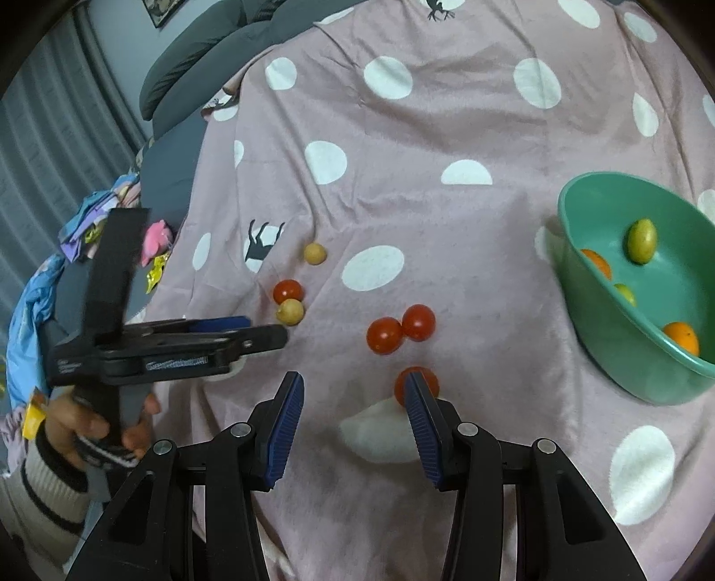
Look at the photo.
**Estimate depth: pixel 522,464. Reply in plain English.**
6.3 centimeters, roughly.

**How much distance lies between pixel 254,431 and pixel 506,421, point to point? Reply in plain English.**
~12.6 centimeters

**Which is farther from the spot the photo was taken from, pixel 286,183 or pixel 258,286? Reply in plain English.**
Pixel 286,183, by depth.

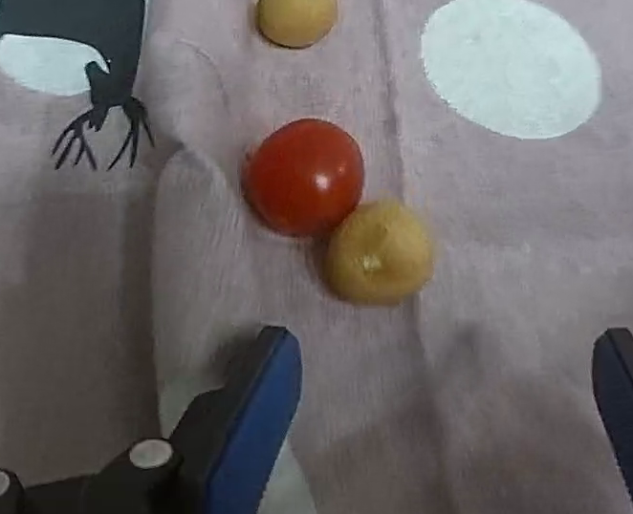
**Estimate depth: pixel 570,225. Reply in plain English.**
16.4 centimeters, roughly.

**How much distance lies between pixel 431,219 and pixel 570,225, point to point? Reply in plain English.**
~4.3 centimeters

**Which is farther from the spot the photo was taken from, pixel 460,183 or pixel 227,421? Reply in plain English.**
Pixel 460,183, by depth.

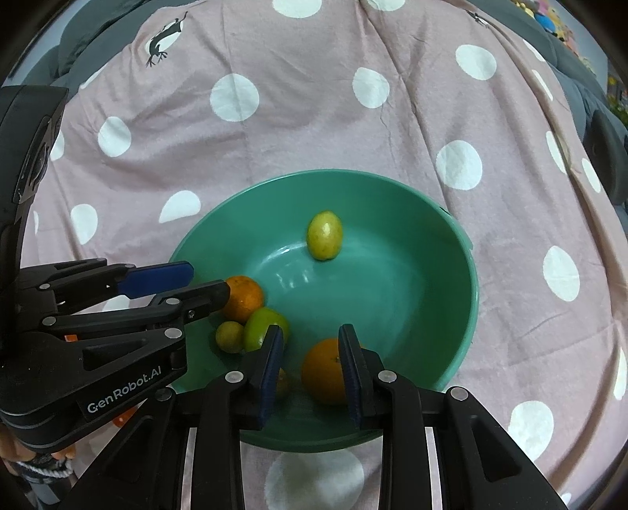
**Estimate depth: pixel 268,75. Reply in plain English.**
23.7 centimeters, roughly.

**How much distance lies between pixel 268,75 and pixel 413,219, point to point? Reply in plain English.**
~26.1 centimeters

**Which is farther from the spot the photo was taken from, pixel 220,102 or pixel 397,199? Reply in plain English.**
Pixel 220,102, by depth.

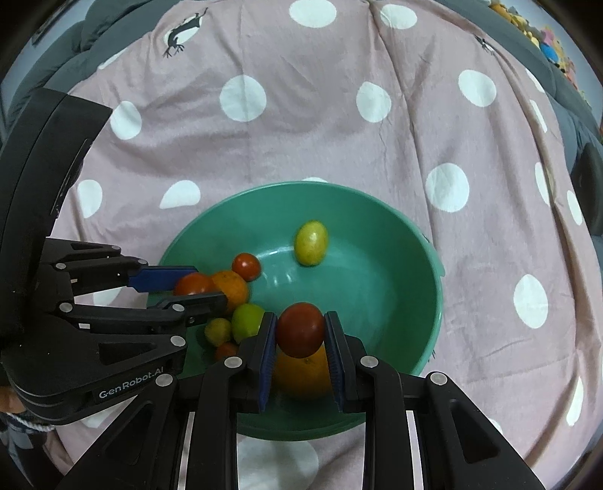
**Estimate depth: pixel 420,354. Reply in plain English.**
10.5 centimeters, roughly.

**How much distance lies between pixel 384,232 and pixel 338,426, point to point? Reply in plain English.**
~15.5 centimeters

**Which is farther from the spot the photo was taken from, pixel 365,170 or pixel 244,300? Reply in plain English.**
Pixel 365,170, by depth.

